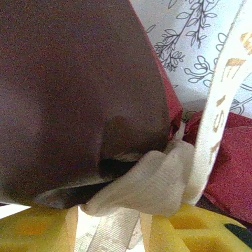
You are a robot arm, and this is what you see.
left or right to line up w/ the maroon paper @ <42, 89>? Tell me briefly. Looks like left.
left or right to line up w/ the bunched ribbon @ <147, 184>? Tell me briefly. Looks like right.
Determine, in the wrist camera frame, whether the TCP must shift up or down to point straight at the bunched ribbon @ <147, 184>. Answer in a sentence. Move up in the image.
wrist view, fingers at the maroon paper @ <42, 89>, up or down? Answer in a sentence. Nudge it up.
